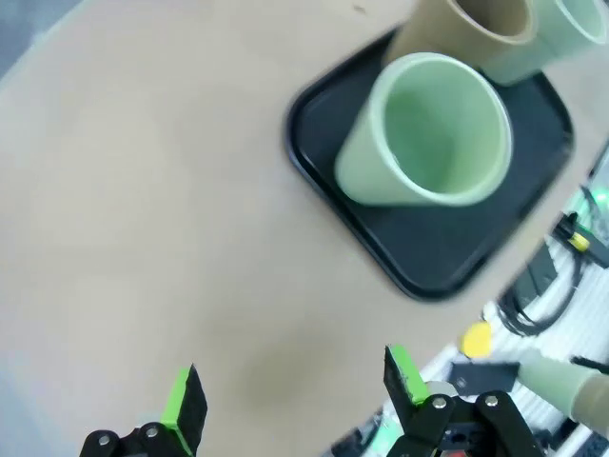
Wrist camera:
Please report the distance between the lens and point (35, 186). [centimetres] About 27.5 cm.
Can you tell me which is farther away, point (95, 173) or point (510, 227)? Point (510, 227).
Give me the depth of point (56, 350). [centimetres] About 28.5 cm.
In this picture, how far from the camera is point (146, 80) in centimetres? About 28.5 cm.
In this photo, does point (151, 219) lie less than 63 cm from the point the shot was taken from? Yep.
i need the depth for point (238, 28)
[centimetres] About 29.3 cm.
